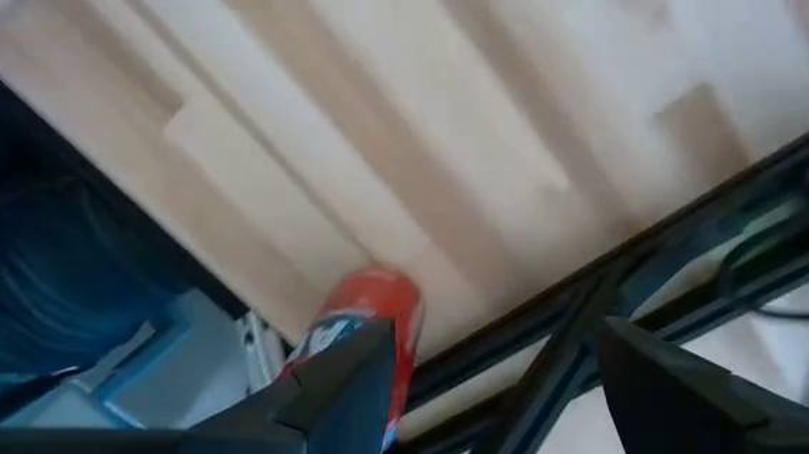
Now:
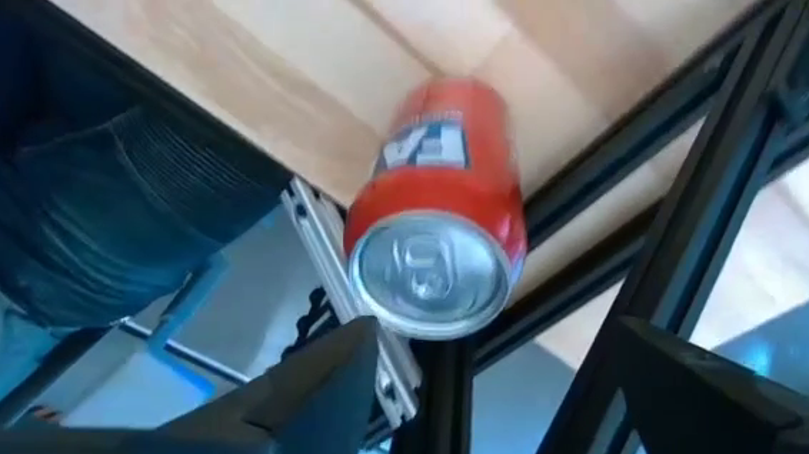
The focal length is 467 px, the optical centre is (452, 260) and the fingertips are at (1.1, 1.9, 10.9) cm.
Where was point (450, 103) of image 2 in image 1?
[371, 300]
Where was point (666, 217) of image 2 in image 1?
[507, 407]
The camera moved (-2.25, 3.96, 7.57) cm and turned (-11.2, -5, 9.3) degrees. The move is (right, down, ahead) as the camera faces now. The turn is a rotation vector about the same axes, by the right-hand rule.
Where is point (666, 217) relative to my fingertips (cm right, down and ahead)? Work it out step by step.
Same point in image 1: (507, 407)
Lens distortion: small
Corrected for the turn = (507, 407) rotated by (11.2, 5, -9.3) degrees = (561, 300)
Disparity in x = 561 − 666 = -105 px
Pixels from centre = 561 − 452 = 109 px
Depth = (focal length × move right − pixels from centre × move ahead) / disparity = (467 × (-2.25) − 109 × 7.57) / (-105) = (-1050.75 − 825.13) / (-105) = -1875.88 / (-105) = 17.9 cm
Right of the camera = (x − centre x) × depth / focal length = (666 − 452) × 17.9 / 467 = 8.2 cm
Down from the camera = (y − centre y) × depth / focal length = (217 − 260) × 17.9 / 467 = -1.6 cm
From the fingertips = (right, down, depth) − fingertips = (8.2, -1.6, 17.9) − (1.1, 1.9, 10.9) = (7.1, -3.5, 7.0) cm
Would the fingertips close on that exact spot? no
